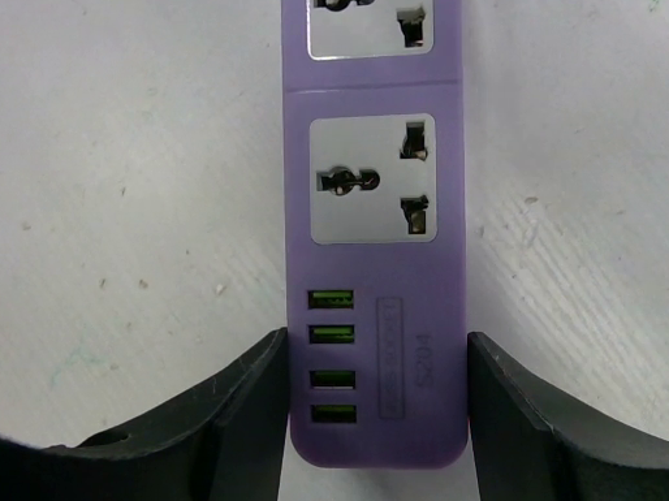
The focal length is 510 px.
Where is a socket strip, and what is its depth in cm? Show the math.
Pixel: (375, 273)
Endpoints: (285, 216), (463, 213)
Size in the image = sqrt((463 - 285)^2 + (216 - 213)^2) = 178 px
True size ≈ 4.7 cm
Depth = focal length * true size / size in the image = 510 * 4.7 / 178 = 13.5 cm
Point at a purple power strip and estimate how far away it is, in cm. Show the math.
Pixel: (404, 358)
Endpoints: (372, 57), (379, 466)
Size in the image = sqrt((379 - 372)^2 + (466 - 57)^2) = 409 px
True size ≈ 10.8 cm
Depth = focal length * true size / size in the image = 510 * 10.8 / 409 = 13.5 cm
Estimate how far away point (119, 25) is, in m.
0.176
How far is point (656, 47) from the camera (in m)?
0.153
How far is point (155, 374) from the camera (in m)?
0.179
